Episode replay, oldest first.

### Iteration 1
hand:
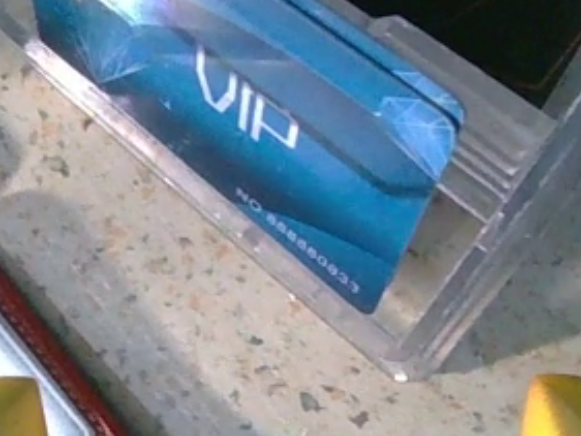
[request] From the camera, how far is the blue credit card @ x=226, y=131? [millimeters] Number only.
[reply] 130
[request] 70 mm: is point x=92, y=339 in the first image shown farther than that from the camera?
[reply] yep
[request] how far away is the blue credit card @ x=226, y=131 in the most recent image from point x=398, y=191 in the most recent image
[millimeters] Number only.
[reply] 34

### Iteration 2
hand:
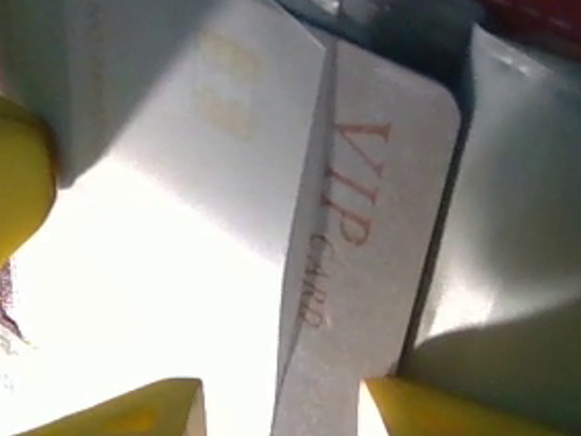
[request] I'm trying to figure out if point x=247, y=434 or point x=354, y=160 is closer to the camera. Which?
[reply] point x=354, y=160
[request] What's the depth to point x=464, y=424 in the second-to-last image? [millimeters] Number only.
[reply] 143
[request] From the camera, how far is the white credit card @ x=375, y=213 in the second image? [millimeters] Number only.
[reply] 81

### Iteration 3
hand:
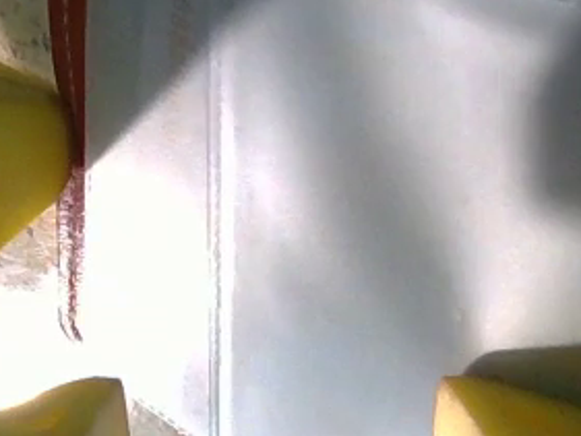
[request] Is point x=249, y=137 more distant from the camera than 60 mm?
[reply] yep
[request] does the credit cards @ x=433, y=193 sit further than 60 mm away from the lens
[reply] yep

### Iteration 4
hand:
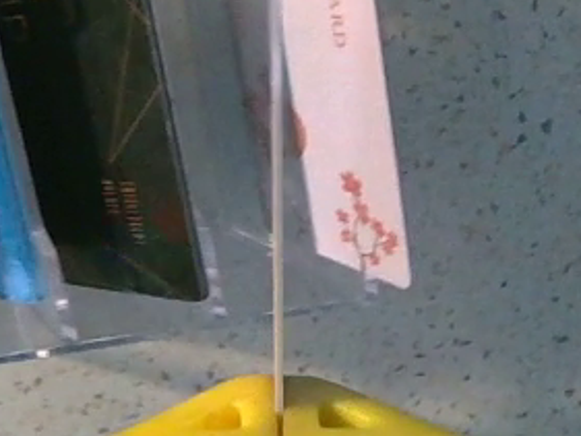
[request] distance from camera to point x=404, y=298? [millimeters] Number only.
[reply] 254
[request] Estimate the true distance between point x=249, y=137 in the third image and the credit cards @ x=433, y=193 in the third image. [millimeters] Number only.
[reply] 24
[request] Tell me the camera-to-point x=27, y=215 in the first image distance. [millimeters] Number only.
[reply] 175
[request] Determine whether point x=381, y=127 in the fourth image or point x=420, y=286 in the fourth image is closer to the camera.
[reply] point x=381, y=127 in the fourth image
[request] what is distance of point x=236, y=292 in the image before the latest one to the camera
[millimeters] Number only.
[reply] 113
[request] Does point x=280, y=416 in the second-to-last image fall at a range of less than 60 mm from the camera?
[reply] nope
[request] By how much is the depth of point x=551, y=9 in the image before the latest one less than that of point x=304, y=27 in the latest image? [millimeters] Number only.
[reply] 91
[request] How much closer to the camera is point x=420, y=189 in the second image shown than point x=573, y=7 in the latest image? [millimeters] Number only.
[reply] 161
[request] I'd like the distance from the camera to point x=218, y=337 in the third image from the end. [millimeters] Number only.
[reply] 111
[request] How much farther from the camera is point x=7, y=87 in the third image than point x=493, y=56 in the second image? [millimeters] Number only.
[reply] 44
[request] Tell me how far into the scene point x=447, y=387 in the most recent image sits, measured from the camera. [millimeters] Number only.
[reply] 268
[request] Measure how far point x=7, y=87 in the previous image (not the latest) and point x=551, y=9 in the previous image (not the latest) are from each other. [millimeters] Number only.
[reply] 74
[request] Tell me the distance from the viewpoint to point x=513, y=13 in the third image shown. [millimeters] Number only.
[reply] 72
